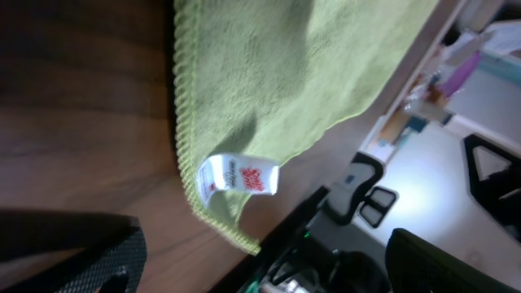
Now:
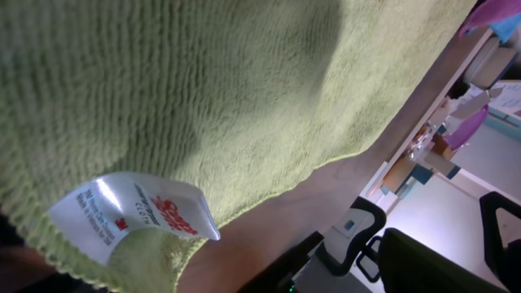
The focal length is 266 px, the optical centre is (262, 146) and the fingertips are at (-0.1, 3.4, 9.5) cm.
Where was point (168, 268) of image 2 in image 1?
[228, 216]
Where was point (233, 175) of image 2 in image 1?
[271, 143]
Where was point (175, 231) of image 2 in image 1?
[247, 189]
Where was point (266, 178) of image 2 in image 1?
[291, 142]
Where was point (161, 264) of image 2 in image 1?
[226, 212]
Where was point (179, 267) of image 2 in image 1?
[236, 214]
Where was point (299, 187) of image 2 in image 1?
[313, 146]
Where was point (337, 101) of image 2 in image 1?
[343, 74]
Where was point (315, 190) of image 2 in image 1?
[322, 149]
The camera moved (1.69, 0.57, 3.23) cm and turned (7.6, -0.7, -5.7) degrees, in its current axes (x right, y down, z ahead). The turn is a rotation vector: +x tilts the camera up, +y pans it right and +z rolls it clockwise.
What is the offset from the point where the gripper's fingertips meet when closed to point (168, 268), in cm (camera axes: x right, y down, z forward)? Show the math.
In image 1: (228, 216)
Lens distortion: small
With the camera's turn undone = (228, 216) rotated by (-7.6, 0.7, 5.7) degrees = (221, 251)
Parallax in x = 221 - 168 = 53 px
Pixels from centre = 221 - 262 = -41 px
Depth = (focal length × move right - pixels from centre × move ahead) / parallax = (266 × 1.69 - (-41) × 3.23) / 53 = (449.54 - (-132.43)) / 53 = 581.97 / 53 = 11.0 cm
Right of the camera = (x - centre x) × depth / focal length = (168 - 262) × 11.0 / 266 = -3.9 cm
Down from the camera = (y - centre y) × depth / focal length = (268 - 146) × 11.0 / 266 = 5.0 cm
From the fingertips = (right, down, depth) - fingertips = (-3.9, 5.0, 11.0) - (-0.1, 3.4, 9.5) = (-3.8, 1.6, 1.5) cm
Would the fingertips close on that exact spot? no
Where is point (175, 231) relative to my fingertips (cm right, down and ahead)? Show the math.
In image 1: (247, 189)
Lens distortion: small
With the camera's turn undone = (247, 189) rotated by (-7.6, 0.7, 5.7) degrees = (244, 224)
Parallax in x = 244 - 175 = 69 px
Pixels from centre = 244 - 262 = -18 px
Depth = (focal length × move right - pixels from centre × move ahead) / parallax = (266 × 1.69 - (-18) × 3.23) / 69 = (449.54 - (-58.14)) / 69 = 507.68 / 69 = 7.4 cm
Right of the camera = (x - centre x) × depth / focal length = (175 - 262) × 7.4 / 266 = -2.4 cm
Down from the camera = (y - centre y) × depth / focal length = (231 - 146) × 7.4 / 266 = 2.4 cm
From the fingertips = (right, down, depth) - fingertips = (-2.4, 2.4, 7.4) - (-0.1, 3.4, 9.5) = (-2.3, -1.0, -2.1) cm
Would the fingertips close on that exact spot? no
